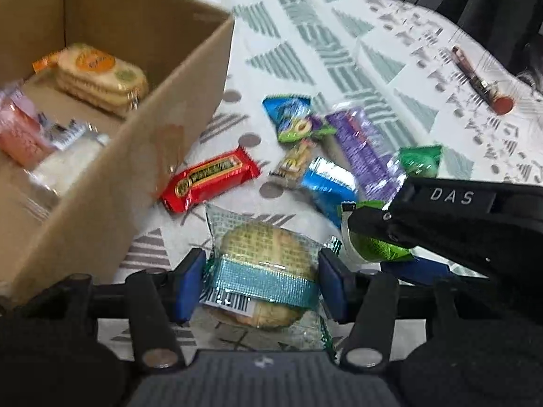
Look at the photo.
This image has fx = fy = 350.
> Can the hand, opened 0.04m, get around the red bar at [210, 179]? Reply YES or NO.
YES
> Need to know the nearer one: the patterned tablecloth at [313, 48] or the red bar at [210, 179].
Of the patterned tablecloth at [313, 48] and the red bar at [210, 179], the one in front from the camera's view is the red bar.
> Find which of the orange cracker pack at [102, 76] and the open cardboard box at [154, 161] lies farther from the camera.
Of the orange cracker pack at [102, 76] and the open cardboard box at [154, 161], the more distant from the viewpoint is the orange cracker pack.
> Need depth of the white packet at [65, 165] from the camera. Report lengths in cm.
The white packet at [65, 165] is at a depth of 17.7cm.
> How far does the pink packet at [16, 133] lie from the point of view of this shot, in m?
The pink packet at [16, 133] has a depth from the camera of 0.168m.
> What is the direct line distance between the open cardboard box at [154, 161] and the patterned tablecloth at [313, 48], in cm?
As the crow flies, the open cardboard box at [154, 161] to the patterned tablecloth at [313, 48] is 28.2cm.
